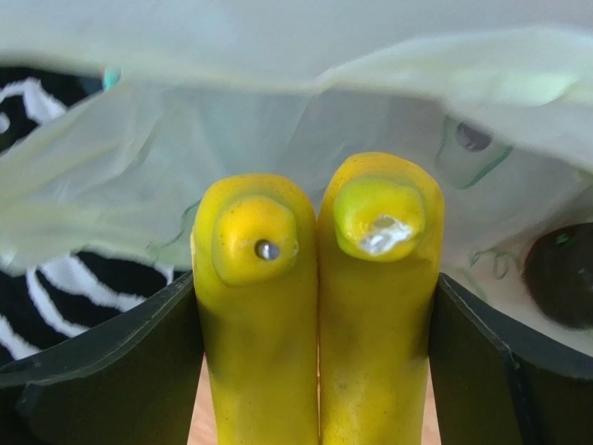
Q: distance from camera to point (467, 325)?
A: About 0.096 metres
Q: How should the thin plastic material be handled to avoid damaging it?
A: Grasp it gently and avoid tearing it.
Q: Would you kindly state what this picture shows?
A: The picture shows a gripper with yellow fingers in front of a pale, translucent plastic bag, with a dark, rounded object to the right and black and white patterned material to the left.
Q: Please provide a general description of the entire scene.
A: Two yellow gripper fingers with rounded tips extend into the view, with black parts on either side of them. Behind them is a pale, translucent plastic bag with green markings, and a dark, rounded object sits at the right edge. Black and white patterned material is visible on the left.
Q: Now determine: point (55, 90) or point (39, 375), which is farther from the camera?
A: Point (55, 90)
Q: Looking at this photo, what's the depth of the dark purple-brown fruit located at (587, 274)?
A: About 0.234 metres
